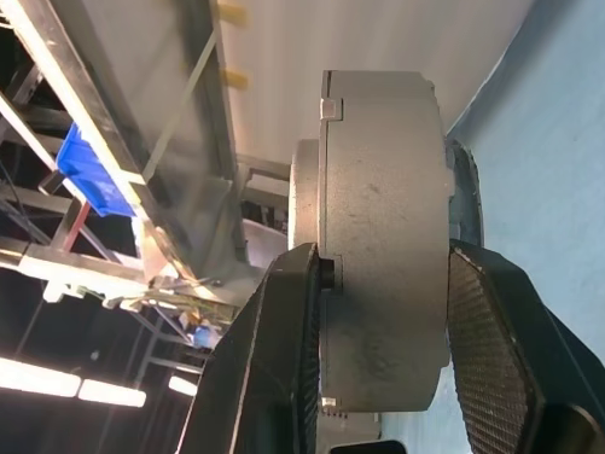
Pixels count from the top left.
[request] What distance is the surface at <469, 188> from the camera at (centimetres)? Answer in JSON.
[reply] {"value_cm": 10.7}
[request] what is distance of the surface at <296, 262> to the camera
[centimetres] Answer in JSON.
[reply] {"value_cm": 8.5}
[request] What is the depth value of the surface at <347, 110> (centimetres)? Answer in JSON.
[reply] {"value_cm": 10.4}
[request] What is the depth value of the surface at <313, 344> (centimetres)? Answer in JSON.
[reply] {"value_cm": 7.4}
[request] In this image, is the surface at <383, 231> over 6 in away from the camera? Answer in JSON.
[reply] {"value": false}
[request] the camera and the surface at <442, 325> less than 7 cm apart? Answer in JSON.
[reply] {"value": false}
